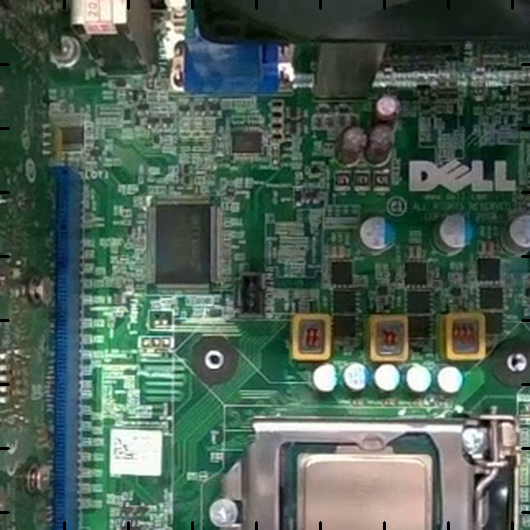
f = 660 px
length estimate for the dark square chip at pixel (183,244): 0.8 in
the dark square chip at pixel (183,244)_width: 0.6 in
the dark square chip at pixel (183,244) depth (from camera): 6.4 in
